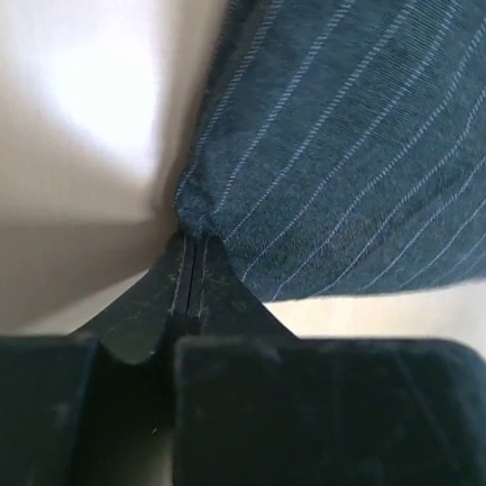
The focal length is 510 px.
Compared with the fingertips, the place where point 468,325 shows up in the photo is lower.
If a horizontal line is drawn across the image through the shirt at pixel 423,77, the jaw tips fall below it.
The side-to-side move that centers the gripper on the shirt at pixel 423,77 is 2.5 in to the right.
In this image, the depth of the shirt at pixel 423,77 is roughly 5.7 in.
